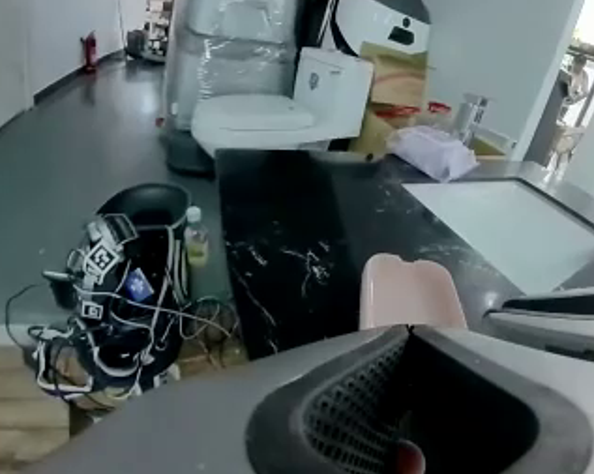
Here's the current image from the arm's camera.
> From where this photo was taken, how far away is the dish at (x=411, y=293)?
Roughly 24.1 cm from the viewpoint.
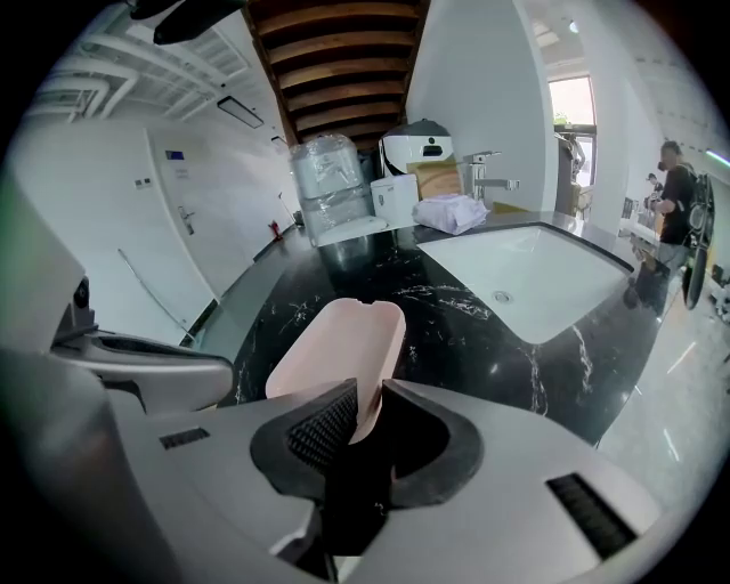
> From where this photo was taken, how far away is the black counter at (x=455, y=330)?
Roughly 14.8 cm from the viewpoint.
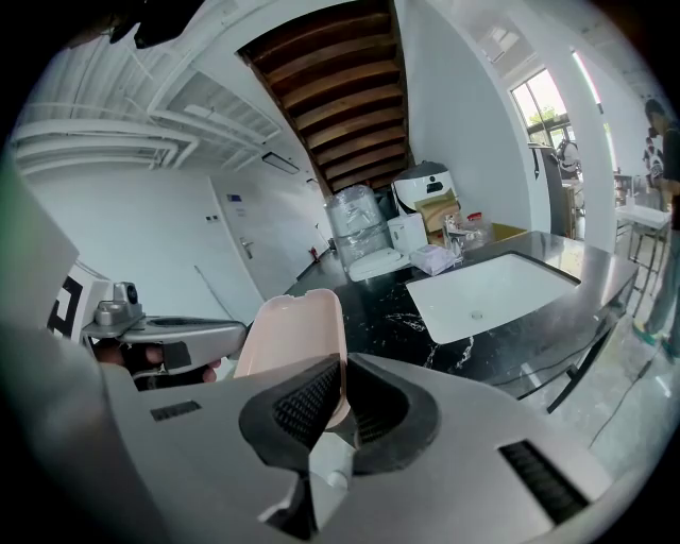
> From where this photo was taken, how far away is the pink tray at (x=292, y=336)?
Roughly 14.2 cm from the viewpoint.
